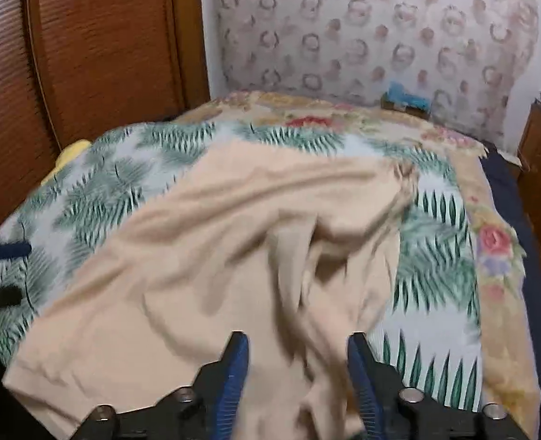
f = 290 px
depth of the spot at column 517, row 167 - 1.38 metres
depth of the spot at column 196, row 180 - 0.25 metres
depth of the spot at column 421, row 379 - 0.13 metres
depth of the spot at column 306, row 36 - 1.75 metres
